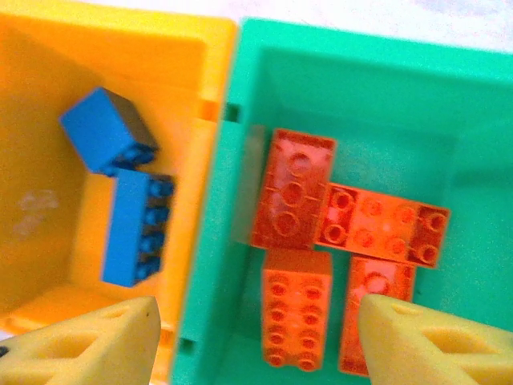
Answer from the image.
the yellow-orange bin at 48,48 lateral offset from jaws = 0.11 m left.
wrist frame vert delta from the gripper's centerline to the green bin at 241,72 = 0.06 m up.
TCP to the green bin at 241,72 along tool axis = 0.05 m.
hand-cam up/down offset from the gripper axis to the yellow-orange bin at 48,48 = 0.07 m up.
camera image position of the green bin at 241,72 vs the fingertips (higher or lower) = Higher.
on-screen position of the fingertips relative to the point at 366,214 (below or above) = Below.
